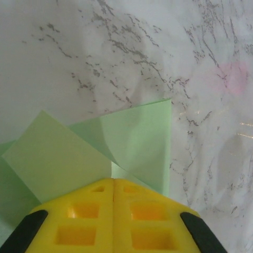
Operator: Quick one: fingertip distance to the paper at (139, 138)?
Robot: ~27 mm.
